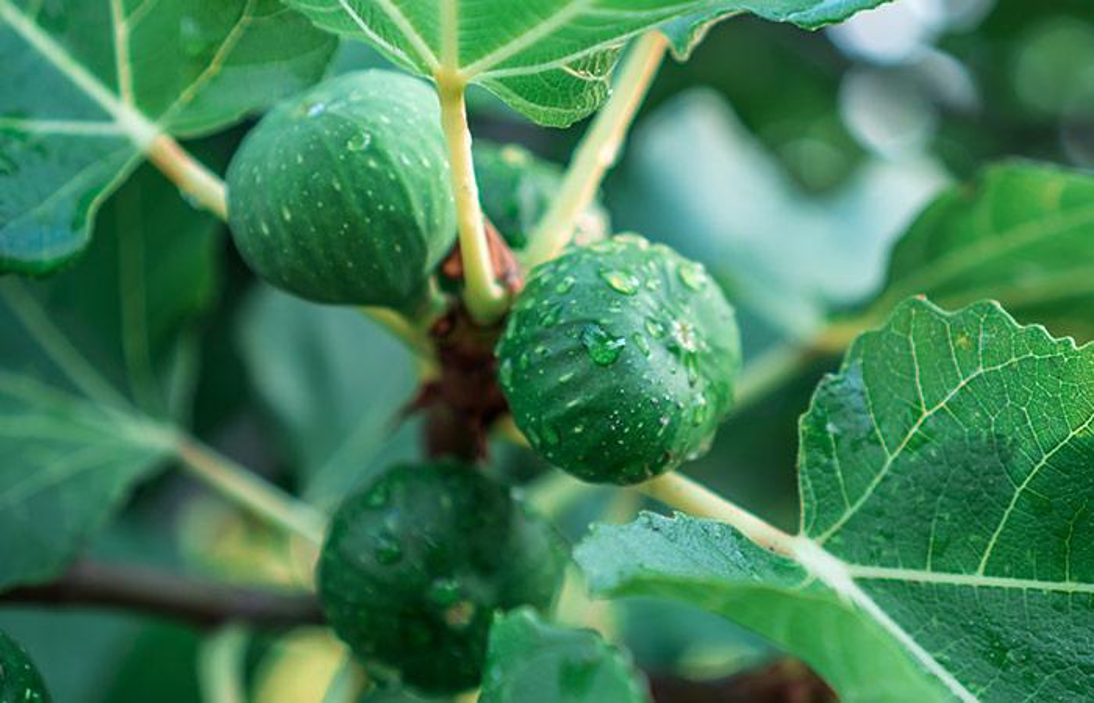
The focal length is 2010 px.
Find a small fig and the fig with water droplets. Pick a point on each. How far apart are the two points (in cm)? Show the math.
Small fig: pixel (435, 570), depth ≈ 35.0 cm
Fig with water droplets: pixel (619, 360), depth ≈ 32.0 cm
Gap across the image ≈ 4.8 cm
Depth gap = 35.0 - 32.0 = 3.0 cm
Distance = √(gap across the image² + depth gap²) = √(4.8² + 3.0²) = 5.7 cm
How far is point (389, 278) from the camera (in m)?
0.33
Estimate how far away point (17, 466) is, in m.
0.44
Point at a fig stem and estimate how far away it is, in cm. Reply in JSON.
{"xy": [469, 208], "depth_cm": 32.3}
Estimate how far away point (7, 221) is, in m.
0.35
